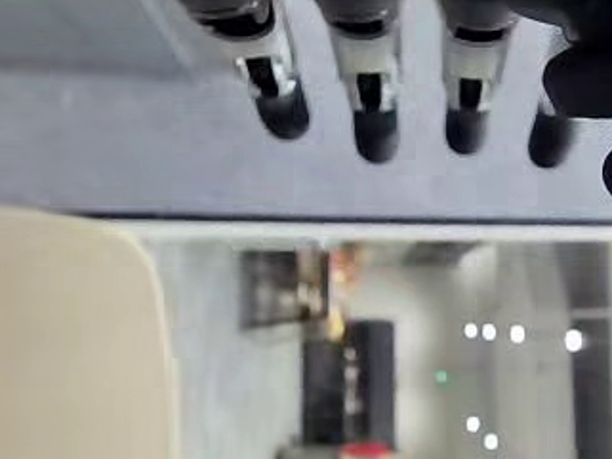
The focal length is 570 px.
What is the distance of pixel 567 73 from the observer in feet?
0.210

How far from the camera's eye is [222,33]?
0.125m

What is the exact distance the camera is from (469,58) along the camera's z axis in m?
0.132

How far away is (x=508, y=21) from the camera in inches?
4.65

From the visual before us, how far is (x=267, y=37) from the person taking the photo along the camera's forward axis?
0.426 ft

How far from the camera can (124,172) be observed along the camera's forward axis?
18.82 inches

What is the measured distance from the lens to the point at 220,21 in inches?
4.62

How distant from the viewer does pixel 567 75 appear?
6.4cm
